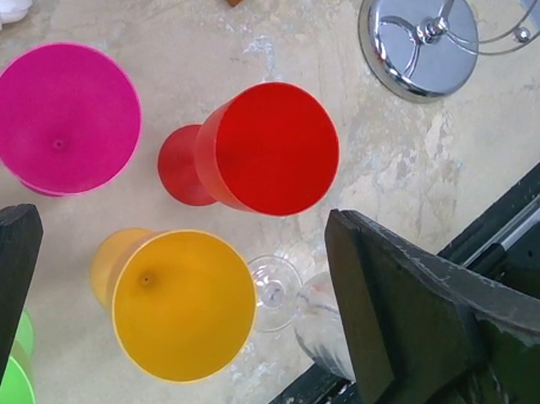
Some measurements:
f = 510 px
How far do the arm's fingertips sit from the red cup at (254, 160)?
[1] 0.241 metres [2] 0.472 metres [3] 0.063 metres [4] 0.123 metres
[1] 0.241 metres
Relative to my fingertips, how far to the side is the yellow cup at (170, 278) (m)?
Left: 0.020 metres
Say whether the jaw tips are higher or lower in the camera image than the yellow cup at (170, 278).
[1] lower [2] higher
[2] higher
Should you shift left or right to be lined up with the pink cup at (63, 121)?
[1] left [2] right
[1] left
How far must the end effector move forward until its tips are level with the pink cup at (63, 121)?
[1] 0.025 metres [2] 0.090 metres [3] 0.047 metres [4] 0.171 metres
[4] 0.171 metres
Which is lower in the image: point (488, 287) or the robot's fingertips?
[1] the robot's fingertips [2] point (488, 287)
[2] point (488, 287)
